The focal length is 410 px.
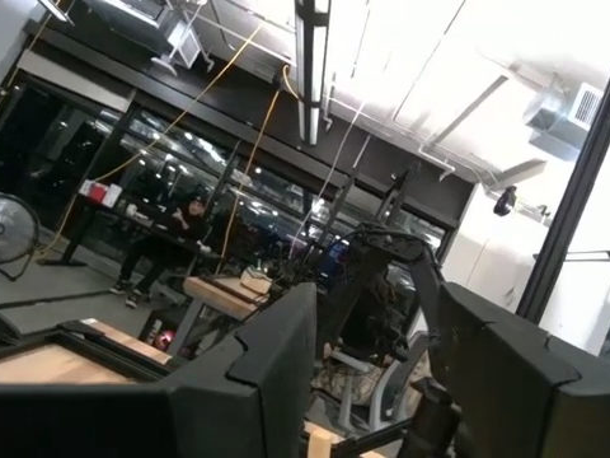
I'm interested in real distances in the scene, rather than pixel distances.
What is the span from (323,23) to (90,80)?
3880 millimetres

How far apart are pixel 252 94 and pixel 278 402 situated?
537.8cm

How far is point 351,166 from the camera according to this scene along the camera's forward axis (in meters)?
4.96

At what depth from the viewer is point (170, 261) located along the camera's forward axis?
489.9 cm

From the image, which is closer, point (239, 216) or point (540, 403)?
point (540, 403)

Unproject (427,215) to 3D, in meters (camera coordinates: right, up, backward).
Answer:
(1.481, 0.160, -4.854)

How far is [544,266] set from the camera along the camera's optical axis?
719mm

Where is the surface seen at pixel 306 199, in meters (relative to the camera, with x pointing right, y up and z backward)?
(0.034, 0.357, -4.969)

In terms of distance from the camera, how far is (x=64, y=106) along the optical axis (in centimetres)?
509.4

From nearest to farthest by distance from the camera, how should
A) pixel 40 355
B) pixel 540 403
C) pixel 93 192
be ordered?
1. pixel 540 403
2. pixel 40 355
3. pixel 93 192

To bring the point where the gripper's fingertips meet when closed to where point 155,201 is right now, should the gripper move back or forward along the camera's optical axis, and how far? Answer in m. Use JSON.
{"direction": "forward", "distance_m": 4.866}

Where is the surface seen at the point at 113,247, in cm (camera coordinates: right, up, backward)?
(-223.2, -21.8, -503.7)

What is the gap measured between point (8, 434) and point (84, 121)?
579.8 cm

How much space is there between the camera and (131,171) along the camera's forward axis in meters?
5.02

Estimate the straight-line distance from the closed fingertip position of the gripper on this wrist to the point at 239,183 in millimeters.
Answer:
4990

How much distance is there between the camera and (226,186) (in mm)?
5003

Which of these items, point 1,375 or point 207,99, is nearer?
point 1,375

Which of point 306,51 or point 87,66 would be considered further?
point 87,66

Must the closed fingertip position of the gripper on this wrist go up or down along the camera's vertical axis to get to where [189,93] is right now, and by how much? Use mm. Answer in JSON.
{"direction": "up", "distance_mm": 1654}

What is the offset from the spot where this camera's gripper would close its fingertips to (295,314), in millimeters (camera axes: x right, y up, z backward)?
(-22, 3, 23)

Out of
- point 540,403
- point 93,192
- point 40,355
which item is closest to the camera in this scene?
point 540,403

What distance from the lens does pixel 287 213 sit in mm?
4954

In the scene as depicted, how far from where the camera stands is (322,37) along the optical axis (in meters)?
2.50

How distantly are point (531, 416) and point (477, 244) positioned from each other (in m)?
4.94

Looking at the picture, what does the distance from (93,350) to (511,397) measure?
91.0 centimetres

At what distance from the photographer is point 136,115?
512.9cm

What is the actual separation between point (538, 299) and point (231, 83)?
501.9cm
